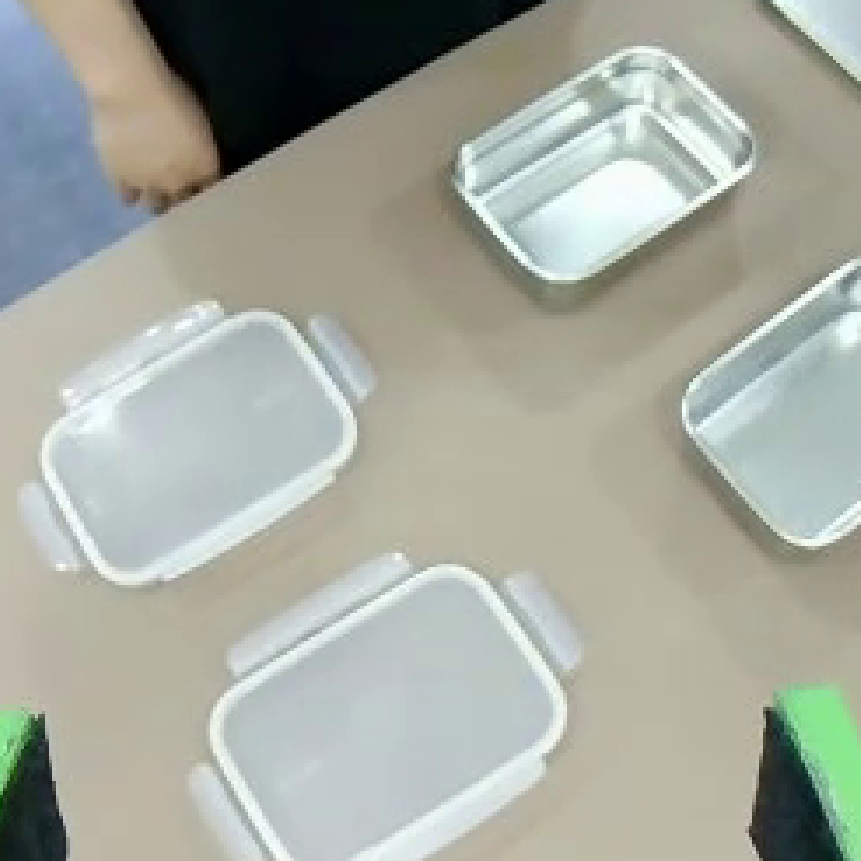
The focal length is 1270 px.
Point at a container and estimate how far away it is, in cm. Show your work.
Location: (211, 428)
Endpoints: (34, 532), (352, 342)
Size in the image = √((352 - 34)² + (532 - 342)²) = 370 px
Physical size ≈ 23.6 cm
Distance = focal length · physical size / size in the image = 1270 · 23.6 / 370 = 81.0 cm
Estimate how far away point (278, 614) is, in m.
0.74
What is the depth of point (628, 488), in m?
0.77
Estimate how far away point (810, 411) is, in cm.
77.8
